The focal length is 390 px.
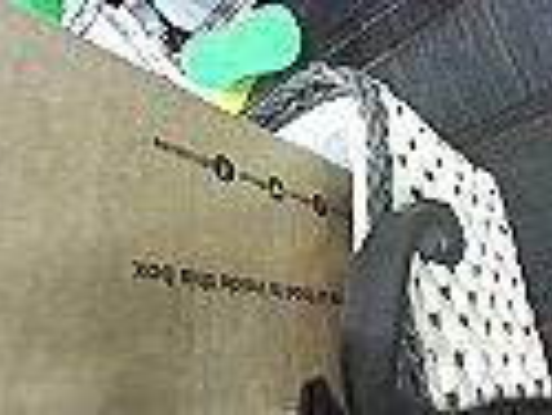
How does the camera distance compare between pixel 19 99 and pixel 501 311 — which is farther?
pixel 501 311

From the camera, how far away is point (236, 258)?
194 millimetres

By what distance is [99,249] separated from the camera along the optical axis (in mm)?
150

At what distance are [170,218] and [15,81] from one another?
0.08 m

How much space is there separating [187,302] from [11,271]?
68 millimetres

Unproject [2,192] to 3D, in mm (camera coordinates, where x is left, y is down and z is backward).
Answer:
(92, -5, -131)

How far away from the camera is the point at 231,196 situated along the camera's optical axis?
200 millimetres

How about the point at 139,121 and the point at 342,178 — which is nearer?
the point at 139,121

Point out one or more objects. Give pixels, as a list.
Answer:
- basket (461, 289)

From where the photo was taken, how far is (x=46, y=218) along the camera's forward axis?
13.9 cm

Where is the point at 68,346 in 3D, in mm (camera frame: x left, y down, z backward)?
(73, 49, -136)

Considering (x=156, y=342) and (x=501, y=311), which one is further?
(x=501, y=311)

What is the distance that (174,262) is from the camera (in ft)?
0.56

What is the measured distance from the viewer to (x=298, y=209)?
0.22 m

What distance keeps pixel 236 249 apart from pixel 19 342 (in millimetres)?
97

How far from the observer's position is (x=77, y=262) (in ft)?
0.47

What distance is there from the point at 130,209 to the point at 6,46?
72 mm

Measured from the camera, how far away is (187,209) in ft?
0.59
